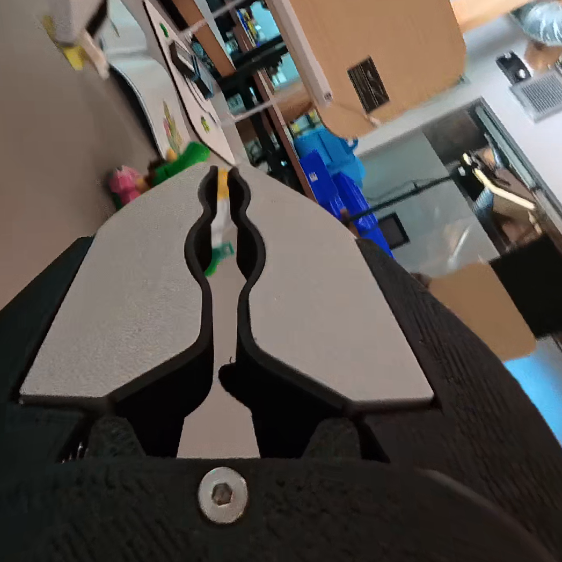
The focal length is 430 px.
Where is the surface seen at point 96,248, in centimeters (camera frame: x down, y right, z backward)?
(-0.8, -4.0, -8.8)

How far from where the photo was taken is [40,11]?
228 millimetres

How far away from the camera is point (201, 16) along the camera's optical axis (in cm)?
66.2

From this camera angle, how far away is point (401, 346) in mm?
79

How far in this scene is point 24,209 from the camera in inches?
6.48

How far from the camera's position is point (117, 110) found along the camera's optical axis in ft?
0.953

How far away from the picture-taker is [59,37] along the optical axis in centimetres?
12.6

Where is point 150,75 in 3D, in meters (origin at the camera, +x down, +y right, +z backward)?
(-0.191, -0.121, -0.358)

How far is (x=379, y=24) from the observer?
552 mm

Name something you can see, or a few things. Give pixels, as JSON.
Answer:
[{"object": "model", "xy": [180, 167]}]

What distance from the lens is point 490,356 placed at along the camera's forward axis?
7.9cm
